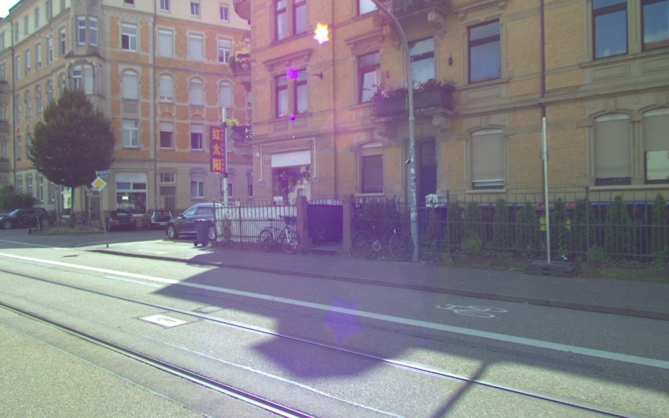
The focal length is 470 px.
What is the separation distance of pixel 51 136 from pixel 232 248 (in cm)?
1920

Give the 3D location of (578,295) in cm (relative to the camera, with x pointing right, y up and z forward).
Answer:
(380, -131, 781)

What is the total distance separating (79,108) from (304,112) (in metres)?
16.8

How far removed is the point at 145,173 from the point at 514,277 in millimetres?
33272

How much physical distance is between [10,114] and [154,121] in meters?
17.9

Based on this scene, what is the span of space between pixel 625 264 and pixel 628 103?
6983 millimetres

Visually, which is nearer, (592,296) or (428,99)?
(592,296)

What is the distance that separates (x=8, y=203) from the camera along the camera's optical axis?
111 feet

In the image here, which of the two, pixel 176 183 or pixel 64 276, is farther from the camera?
pixel 176 183

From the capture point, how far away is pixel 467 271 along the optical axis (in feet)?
33.1

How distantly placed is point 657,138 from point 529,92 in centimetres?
367

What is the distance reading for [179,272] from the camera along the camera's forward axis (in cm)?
1080

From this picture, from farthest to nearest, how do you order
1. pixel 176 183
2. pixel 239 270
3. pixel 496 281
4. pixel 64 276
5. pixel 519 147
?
pixel 176 183 > pixel 519 147 > pixel 239 270 > pixel 64 276 > pixel 496 281

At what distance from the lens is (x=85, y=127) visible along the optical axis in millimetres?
28495

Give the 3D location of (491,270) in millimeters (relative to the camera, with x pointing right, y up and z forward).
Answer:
(3237, -1227, 10106)

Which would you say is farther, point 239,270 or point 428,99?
point 428,99

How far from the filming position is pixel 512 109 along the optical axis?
16027mm

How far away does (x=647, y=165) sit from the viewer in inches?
556

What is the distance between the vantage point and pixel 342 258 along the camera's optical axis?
12.2 meters

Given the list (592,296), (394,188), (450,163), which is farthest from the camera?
(394,188)

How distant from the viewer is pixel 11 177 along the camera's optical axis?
4279 centimetres

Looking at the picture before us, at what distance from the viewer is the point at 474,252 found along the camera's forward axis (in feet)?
35.1

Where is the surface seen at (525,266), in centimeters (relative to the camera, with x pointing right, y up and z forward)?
(388, -114, 1006)
